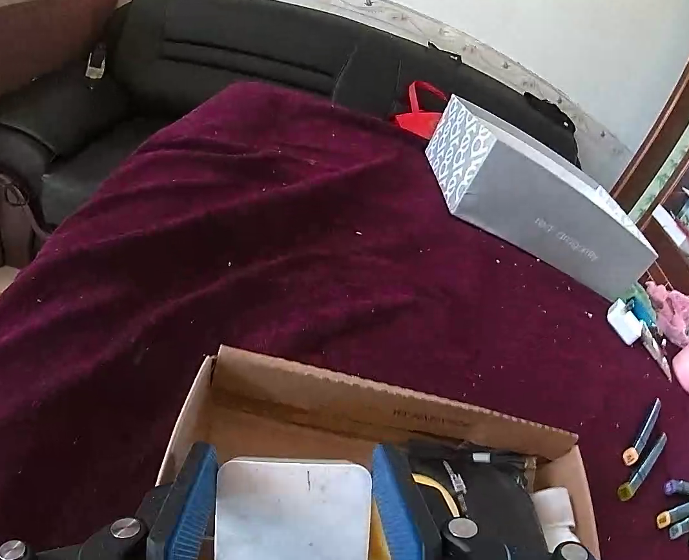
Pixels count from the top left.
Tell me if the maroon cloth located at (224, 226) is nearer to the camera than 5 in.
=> nope
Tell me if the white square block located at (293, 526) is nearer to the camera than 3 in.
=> nope
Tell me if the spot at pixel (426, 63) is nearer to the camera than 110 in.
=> yep
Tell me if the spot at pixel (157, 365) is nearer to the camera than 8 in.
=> yep
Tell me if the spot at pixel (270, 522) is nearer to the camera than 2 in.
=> nope
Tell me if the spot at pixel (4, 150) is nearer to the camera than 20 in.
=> nope
